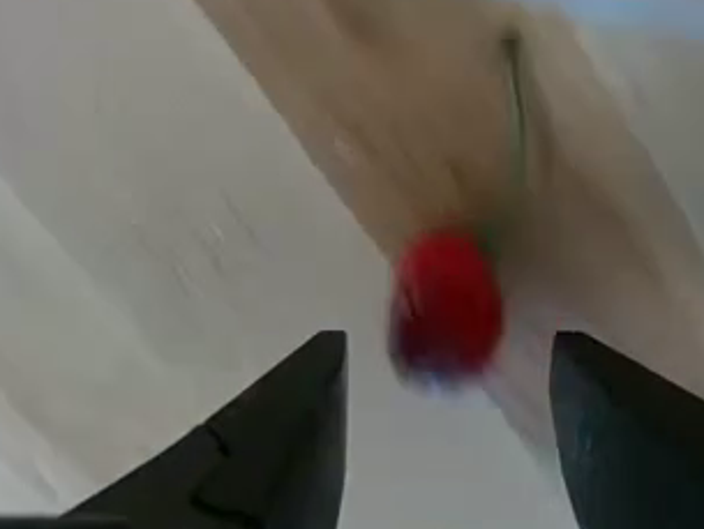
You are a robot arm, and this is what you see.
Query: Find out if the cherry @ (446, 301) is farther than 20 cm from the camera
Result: no
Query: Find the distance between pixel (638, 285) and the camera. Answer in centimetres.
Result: 12
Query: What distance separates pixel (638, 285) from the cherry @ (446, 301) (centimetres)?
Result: 3
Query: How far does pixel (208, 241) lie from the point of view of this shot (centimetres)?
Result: 13
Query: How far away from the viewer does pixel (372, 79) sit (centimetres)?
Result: 11
